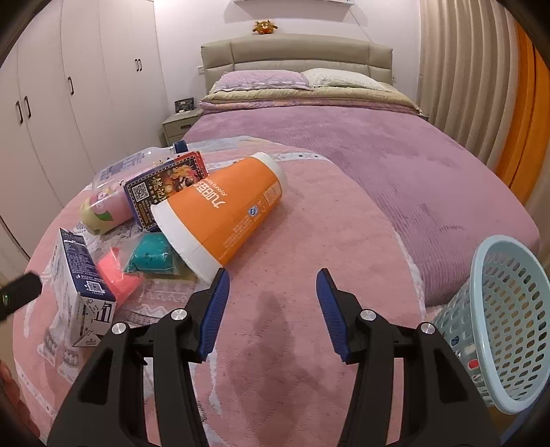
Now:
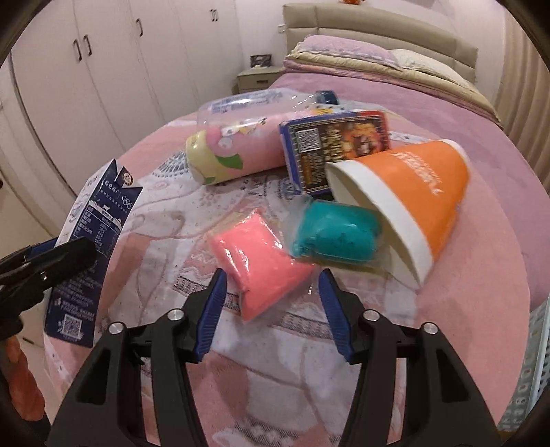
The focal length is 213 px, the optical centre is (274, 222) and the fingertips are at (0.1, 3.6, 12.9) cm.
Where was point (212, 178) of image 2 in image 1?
[98, 230]
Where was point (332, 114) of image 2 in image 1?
[154, 167]
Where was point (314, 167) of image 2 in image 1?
[147, 210]
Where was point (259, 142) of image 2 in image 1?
[118, 199]
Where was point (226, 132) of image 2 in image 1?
[100, 196]
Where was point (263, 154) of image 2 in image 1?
[121, 207]
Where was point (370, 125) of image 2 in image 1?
[185, 166]
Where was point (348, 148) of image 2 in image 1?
[169, 190]
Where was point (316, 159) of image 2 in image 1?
[148, 204]
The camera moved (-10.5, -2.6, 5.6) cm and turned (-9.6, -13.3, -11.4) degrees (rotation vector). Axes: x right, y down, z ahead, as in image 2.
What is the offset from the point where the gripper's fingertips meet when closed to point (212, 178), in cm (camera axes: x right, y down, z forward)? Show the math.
Same point in image 1: (98, 230)
Lens distortion: too large to triangulate
Depth by eye ~ 17.7 cm
Right of the camera ~ -5.4 cm
Down from the camera ~ -3.8 cm
Offset = (right, down, depth) - fingertips = (-5.4, -3.8, 17.7) - (0.1, 3.6, 12.9) = (-5.5, -7.4, 4.8) cm
If I closed now, would that point be between the fingertips? no
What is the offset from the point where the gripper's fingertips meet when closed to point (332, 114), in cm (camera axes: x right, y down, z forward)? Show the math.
Same point in image 1: (154, 167)
Lens distortion: too large to triangulate
Depth by eye ~ 14.1 cm
Right of the camera ~ 4.4 cm
Down from the camera ~ -8.2 cm
Offset = (right, down, depth) - fingertips = (4.4, -8.2, 14.1) - (0.1, 3.6, 12.9) = (4.3, -11.8, 1.2) cm
If I closed now, would that point be between the fingertips? no
